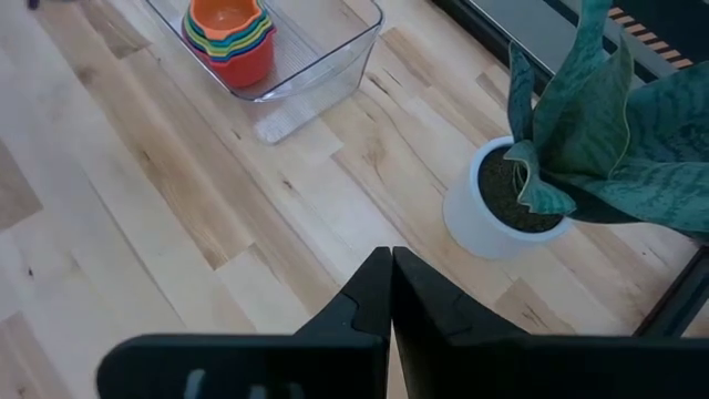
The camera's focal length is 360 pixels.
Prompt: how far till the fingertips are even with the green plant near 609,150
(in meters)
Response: About 0.089 meters

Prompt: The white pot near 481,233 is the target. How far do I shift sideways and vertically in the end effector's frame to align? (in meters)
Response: Right by 0.094 meters and down by 0.078 meters

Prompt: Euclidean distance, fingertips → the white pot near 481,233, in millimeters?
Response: About 221 millimeters

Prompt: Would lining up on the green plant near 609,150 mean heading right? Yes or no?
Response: Yes

